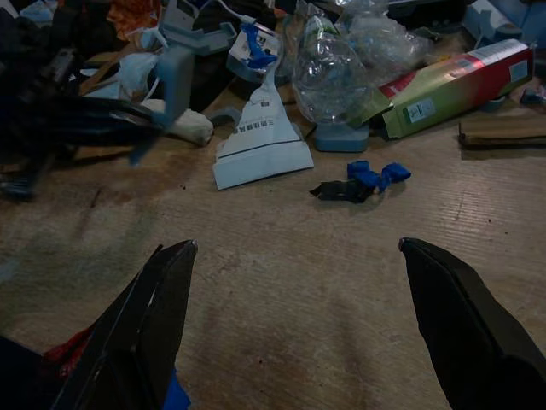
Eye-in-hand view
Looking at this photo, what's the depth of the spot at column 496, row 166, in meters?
0.256
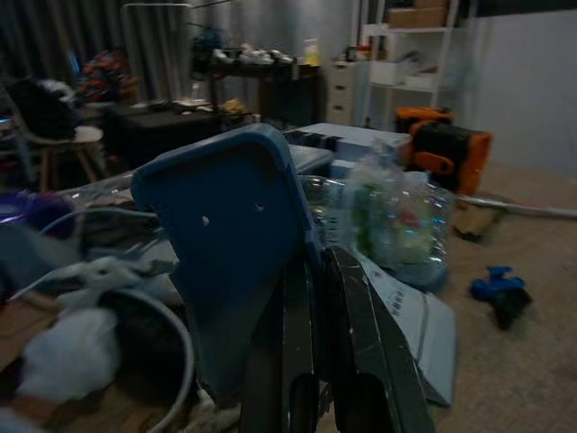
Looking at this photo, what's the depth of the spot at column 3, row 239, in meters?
0.280
